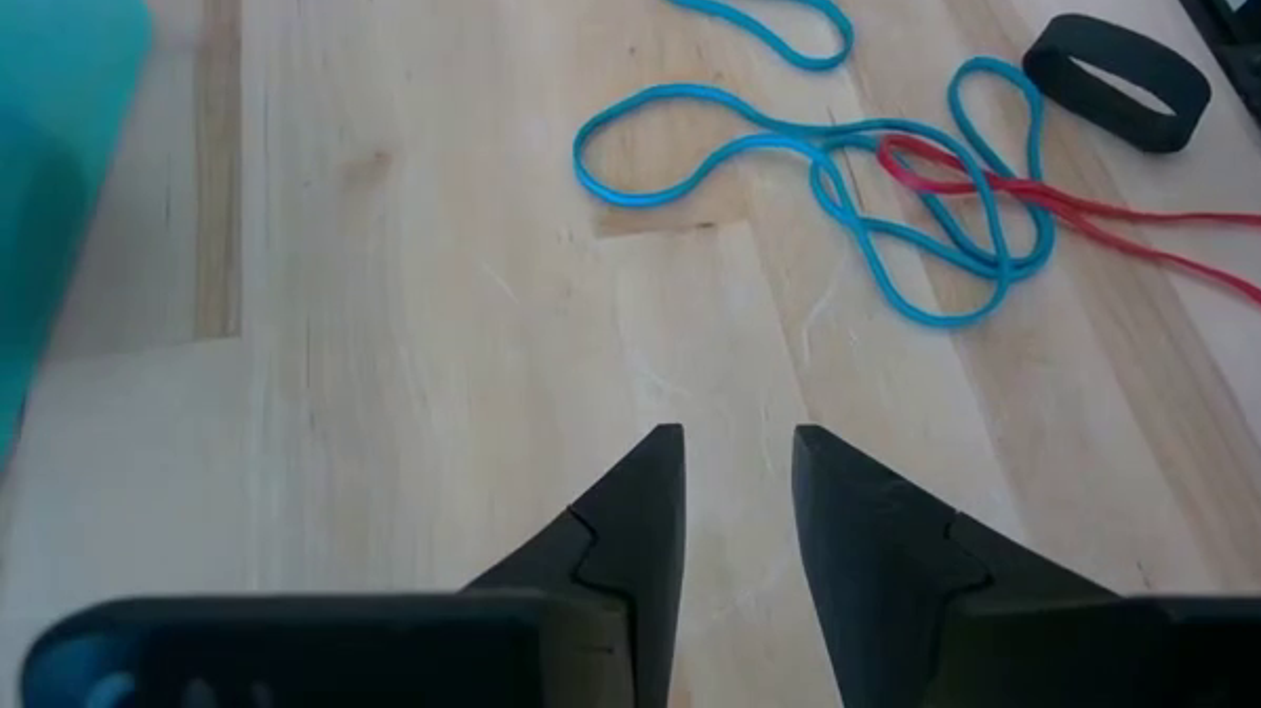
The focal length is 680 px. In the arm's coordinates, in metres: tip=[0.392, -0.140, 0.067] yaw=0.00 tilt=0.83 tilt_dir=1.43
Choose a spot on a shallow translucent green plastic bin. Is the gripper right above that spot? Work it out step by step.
Shallow translucent green plastic bin: at (72, 9)
Spot straight below the gripper: (689, 525)
Error right in the image ≈ -0.148 m
Error up in the image ≈ 0.104 m
Image right, in the arm's axes = (cos(yaw), sin(yaw)) = (cos(0.00), sin(0.00)) = (1.000, 0.000)
Image up, in the arm's axes = (-sin(yaw), cos(yaw)) = (0.000, 1.000)
Move = error right × image right + error up × image up = -0.148 × (1.000, 0.000) + 0.104 × (0.000, 1.000) = (-0.148, 0.104) m
Goal = tip + move = (0.392, -0.140) + (-0.148, 0.104) = (0.244, -0.036) m
Distance to move = √((-0.148)² + 0.104²) = 0.181 m
Lined up (within 0.02 m)? 0.181 ≥ 0.02, so no
